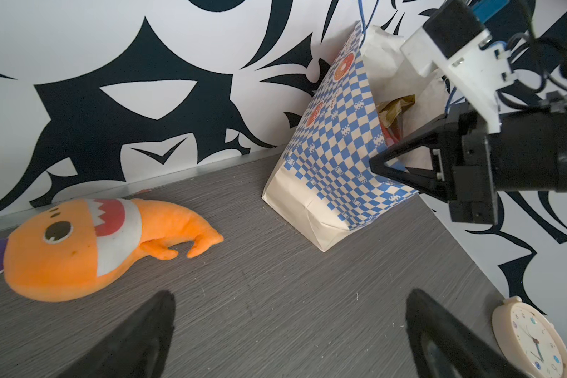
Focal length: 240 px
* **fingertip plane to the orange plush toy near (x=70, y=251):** 4.8 inches
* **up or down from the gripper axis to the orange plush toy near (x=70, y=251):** down
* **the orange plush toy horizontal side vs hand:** left
